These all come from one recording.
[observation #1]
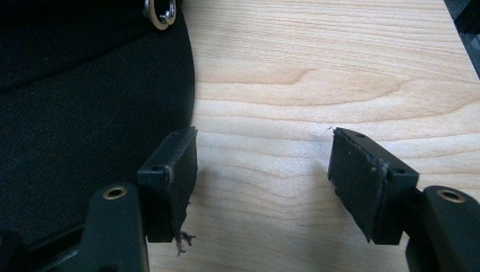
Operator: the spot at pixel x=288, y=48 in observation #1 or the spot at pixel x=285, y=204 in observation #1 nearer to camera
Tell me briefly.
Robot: Looks like the spot at pixel x=285, y=204 in observation #1.
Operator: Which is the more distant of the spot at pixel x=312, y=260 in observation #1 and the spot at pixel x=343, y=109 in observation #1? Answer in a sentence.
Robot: The spot at pixel x=343, y=109 in observation #1 is the more distant one.
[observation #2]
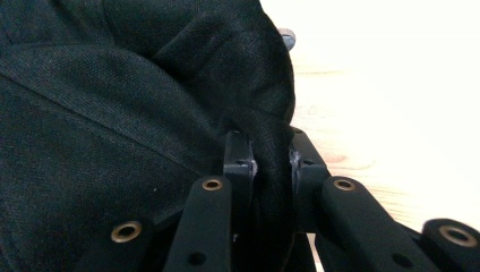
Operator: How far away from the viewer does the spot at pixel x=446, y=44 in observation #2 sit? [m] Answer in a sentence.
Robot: The camera is 0.297 metres from the spot at pixel x=446, y=44 in observation #2.
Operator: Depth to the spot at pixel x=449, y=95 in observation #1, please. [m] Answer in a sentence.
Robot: That's 0.131 metres.
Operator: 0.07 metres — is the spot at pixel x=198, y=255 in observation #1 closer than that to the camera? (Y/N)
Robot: N
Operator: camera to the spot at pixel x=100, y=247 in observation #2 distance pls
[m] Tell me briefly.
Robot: Depth: 0.054 metres.
